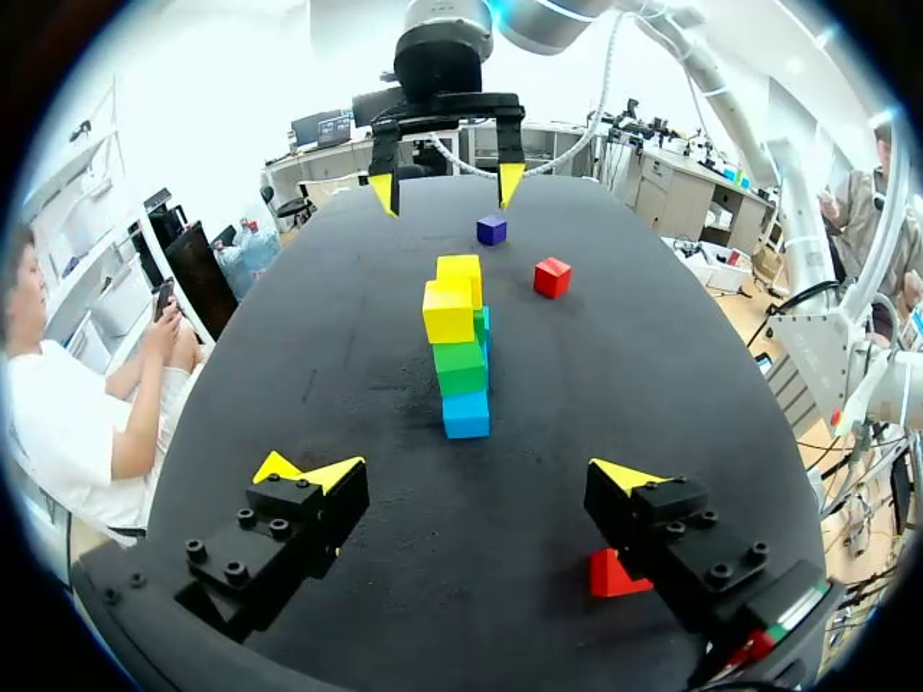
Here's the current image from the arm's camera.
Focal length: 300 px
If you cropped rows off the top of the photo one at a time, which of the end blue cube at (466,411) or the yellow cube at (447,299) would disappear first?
the yellow cube
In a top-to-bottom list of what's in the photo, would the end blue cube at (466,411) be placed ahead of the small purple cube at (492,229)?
no
